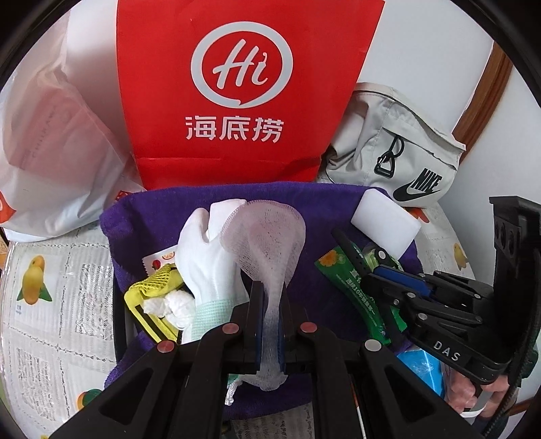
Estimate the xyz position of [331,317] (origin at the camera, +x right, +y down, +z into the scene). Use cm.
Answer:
(6.4, 8.3, 18.9)

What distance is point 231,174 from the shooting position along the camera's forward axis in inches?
9.01

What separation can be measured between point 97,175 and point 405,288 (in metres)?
0.307

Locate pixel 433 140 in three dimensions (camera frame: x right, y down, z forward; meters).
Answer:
(0.271, -0.154, 0.230)

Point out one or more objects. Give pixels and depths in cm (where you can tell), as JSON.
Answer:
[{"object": "white mesh foam sleeve", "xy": [266, 239]}, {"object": "white cotton wad", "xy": [168, 304], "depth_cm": 13.3}, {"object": "white glove", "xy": [206, 256], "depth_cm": 13.2}, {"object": "purple towel", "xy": [158, 216], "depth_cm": 19.1}, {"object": "bench", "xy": [50, 304]}]

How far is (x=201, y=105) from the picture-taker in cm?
15.4

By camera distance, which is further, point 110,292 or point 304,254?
point 304,254

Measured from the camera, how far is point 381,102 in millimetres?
193

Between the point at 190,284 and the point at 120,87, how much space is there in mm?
185

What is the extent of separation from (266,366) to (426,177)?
0.352 metres

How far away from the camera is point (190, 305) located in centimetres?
13.0

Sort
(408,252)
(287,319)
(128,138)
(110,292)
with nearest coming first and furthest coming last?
(287,319), (110,292), (128,138), (408,252)

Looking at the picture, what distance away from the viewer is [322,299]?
0.198 metres

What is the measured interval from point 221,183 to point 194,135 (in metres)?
0.070

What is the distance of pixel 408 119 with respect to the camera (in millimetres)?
201

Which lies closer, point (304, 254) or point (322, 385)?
point (322, 385)

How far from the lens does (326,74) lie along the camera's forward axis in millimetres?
142

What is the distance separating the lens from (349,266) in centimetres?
21.0
